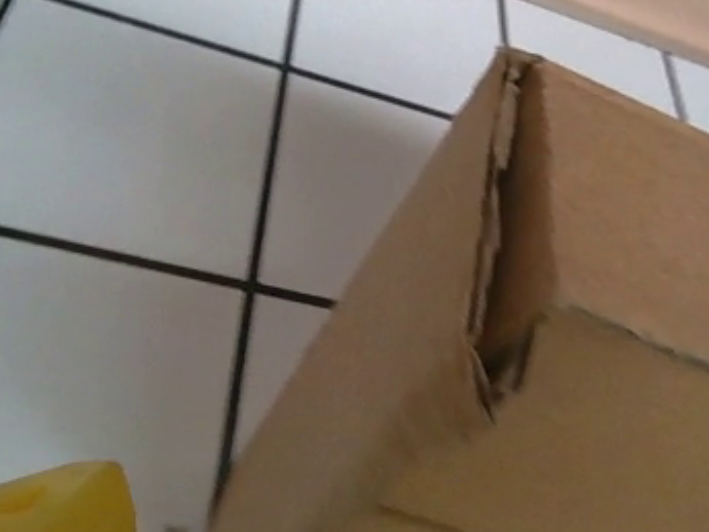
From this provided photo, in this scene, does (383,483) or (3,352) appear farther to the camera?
(3,352)

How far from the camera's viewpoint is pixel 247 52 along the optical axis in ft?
1.030

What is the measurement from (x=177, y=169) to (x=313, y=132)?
0.055 meters

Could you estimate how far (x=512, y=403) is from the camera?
0.308ft

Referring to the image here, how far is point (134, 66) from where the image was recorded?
0.956 feet

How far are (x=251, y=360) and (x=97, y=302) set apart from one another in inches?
1.86

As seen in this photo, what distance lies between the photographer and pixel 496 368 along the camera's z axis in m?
0.090

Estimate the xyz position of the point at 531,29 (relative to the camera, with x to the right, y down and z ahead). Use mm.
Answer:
(87, -116, 386)

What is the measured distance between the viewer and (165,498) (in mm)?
220

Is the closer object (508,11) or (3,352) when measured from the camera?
(3,352)

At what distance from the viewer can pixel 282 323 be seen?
25.8cm

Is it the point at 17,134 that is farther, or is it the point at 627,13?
the point at 627,13

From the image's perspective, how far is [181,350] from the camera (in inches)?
9.57

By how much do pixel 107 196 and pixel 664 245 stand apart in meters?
0.203

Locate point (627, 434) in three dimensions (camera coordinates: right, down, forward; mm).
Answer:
(33, 20, 96)

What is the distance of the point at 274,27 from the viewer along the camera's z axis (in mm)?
326

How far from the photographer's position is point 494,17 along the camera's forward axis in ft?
1.247

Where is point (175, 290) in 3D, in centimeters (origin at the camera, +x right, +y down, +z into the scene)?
(-5.4, 0.7, 25.2)

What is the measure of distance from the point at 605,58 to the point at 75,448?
30.5 cm

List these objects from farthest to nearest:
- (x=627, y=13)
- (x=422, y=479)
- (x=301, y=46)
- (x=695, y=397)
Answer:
(x=627, y=13), (x=301, y=46), (x=422, y=479), (x=695, y=397)

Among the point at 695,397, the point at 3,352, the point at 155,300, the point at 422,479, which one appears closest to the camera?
the point at 695,397

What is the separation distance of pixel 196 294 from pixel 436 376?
0.169m

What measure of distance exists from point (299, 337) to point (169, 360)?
40mm
